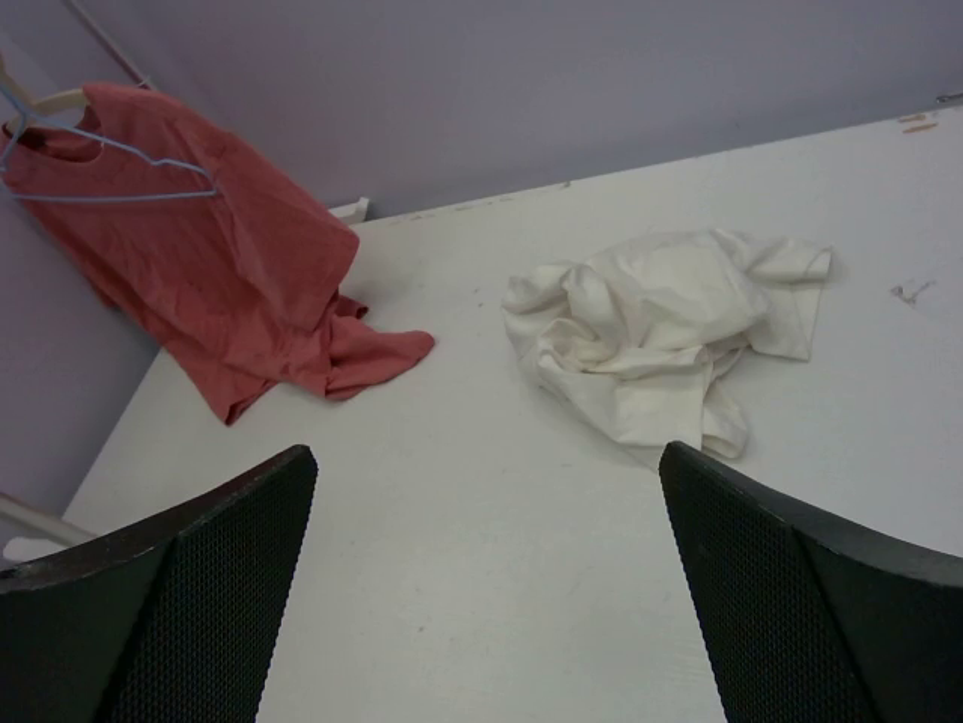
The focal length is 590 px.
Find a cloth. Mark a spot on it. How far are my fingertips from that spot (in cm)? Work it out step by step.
Where the fingertips would meet: at (488, 442), depth ≈ 14.9 cm
Cloth: at (629, 332), depth ≈ 53.8 cm
Ahead = object depth - fingertip depth = 53.8 - 14.9 = 38.9 cm
Right of the fingertips ≈ 12.5 cm
Down from the fingertips ≈ -5.3 cm
Total distance = √(ahead² + right² + down²) = √(38.9² + 12.5² + (-5.3)²) = 41.2 cm
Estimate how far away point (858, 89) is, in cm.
67.6
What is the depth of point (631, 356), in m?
0.54
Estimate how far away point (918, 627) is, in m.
0.06
